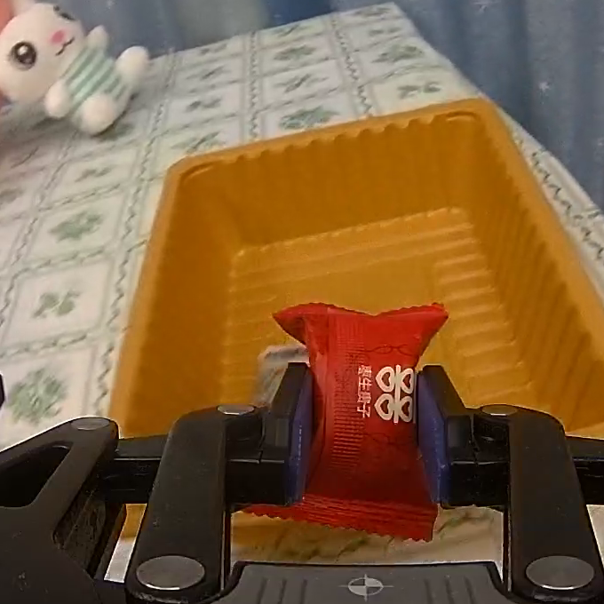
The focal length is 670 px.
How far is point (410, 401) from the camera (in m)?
0.127
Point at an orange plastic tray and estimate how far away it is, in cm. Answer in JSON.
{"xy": [417, 206], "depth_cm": 44.0}
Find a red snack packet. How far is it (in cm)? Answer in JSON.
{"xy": [363, 467], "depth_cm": 12.4}
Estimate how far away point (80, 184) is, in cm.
55.9
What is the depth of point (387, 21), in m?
0.758
